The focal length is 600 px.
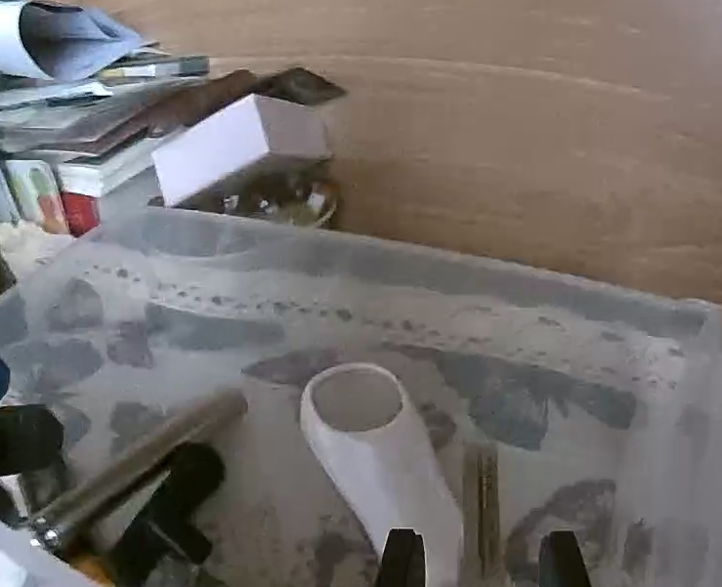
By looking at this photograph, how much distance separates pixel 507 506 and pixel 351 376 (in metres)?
0.07

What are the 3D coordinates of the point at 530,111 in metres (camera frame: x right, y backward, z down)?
(0.084, -0.297, -0.097)

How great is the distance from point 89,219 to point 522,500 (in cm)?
26.0

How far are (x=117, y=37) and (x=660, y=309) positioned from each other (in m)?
0.35

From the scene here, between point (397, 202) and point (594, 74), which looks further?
point (397, 202)

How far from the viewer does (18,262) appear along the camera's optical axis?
32.3 cm

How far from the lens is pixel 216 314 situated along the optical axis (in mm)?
298

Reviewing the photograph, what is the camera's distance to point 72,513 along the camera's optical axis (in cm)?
18.1

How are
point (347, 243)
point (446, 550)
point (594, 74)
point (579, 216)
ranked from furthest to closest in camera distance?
point (579, 216) → point (594, 74) → point (347, 243) → point (446, 550)

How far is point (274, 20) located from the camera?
328 millimetres

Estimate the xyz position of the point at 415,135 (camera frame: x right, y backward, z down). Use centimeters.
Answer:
(2.8, -33.1, -8.9)

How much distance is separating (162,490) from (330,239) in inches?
4.31

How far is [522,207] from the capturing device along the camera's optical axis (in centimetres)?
32.5

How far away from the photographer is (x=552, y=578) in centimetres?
9.0

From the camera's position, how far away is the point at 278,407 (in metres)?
0.25

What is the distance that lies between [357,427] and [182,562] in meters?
0.08

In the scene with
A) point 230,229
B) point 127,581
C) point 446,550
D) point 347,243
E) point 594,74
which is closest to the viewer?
point 446,550

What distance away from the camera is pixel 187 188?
0.31 m

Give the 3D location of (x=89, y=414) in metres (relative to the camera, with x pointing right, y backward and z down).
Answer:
(-0.127, -0.256, 0.049)

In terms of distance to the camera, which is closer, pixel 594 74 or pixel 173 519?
pixel 173 519

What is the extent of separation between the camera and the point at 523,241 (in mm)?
335

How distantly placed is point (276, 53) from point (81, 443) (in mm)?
236

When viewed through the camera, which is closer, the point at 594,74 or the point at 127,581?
the point at 127,581
